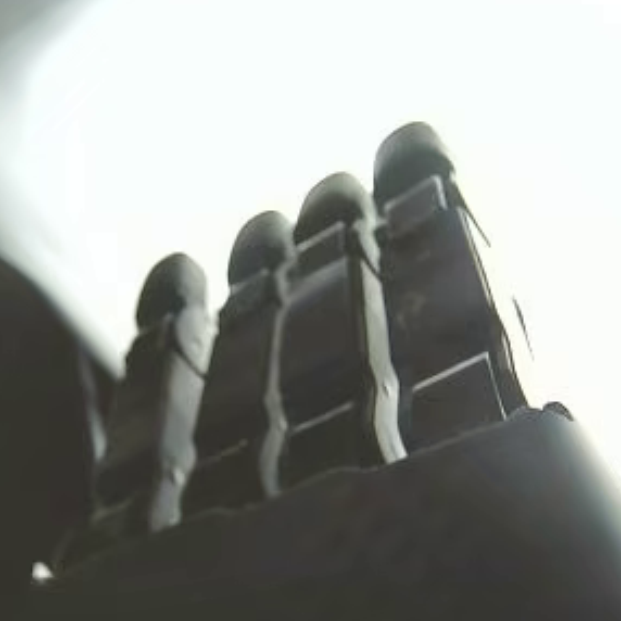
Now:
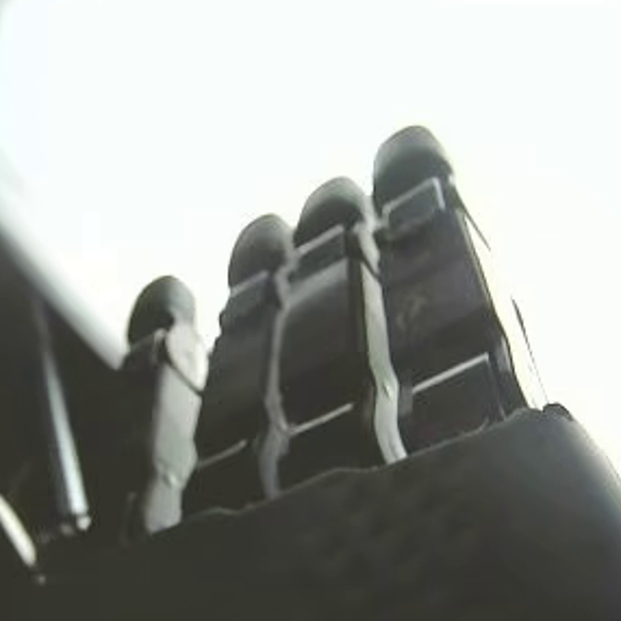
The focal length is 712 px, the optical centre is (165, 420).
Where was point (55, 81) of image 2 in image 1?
[87, 141]
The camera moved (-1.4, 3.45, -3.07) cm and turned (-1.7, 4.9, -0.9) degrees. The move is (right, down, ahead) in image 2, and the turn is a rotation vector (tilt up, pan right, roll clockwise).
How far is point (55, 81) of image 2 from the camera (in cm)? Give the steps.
Same point in image 1: (87, 141)
Lens distortion: small
With the camera's turn undone = (87, 141) rotated by (1.7, -4.9, 0.9) degrees = (28, 111)
Disparity in y = 111 − 81 = 30 px
Pixels from centre = 111 − 420 = -309 px
Depth = (focal length × move down − pixels from centre × move ahead) ÷ disparity = (712 × 3.45 − (-309) × (-3.07)) ÷ 30 = (2456.4 − 948.63) ÷ 30 = 1507.77 ÷ 30 = 50.3 cm
